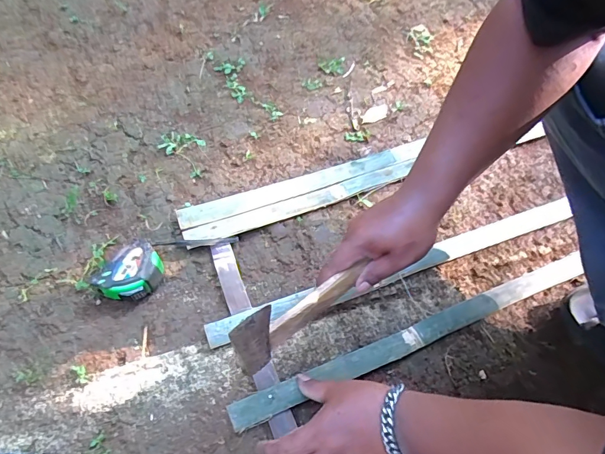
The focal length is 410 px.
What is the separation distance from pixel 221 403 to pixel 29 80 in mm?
700

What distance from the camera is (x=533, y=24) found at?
1.149 ft

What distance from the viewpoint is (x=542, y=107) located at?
0.39 meters

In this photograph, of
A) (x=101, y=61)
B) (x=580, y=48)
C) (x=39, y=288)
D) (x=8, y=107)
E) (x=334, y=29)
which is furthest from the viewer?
(x=334, y=29)

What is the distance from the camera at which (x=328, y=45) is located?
871 mm

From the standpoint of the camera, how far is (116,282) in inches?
19.94

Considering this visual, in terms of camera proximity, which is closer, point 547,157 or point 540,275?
point 540,275

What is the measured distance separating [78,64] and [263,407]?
741mm

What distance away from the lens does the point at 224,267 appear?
55.9 centimetres

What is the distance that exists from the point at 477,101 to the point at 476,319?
0.29m

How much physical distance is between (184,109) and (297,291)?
0.41 metres

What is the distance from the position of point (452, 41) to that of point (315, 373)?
0.79m

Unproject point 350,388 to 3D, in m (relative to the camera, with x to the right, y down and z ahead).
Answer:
(0.047, 0.164, 0.411)

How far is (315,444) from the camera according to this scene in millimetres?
379

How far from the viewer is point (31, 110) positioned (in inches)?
28.04

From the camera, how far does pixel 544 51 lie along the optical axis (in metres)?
0.37

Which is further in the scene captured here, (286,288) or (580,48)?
(286,288)

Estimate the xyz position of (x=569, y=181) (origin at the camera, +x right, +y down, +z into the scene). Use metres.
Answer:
(0.323, -0.055, 0.514)

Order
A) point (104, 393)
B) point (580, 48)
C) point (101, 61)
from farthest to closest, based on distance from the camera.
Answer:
1. point (101, 61)
2. point (104, 393)
3. point (580, 48)

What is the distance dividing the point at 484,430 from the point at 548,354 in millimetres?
308

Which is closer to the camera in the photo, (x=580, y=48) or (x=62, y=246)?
(x=580, y=48)

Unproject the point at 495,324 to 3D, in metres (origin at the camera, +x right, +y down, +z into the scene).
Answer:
(0.255, 0.130, 0.551)

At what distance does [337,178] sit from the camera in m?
0.65
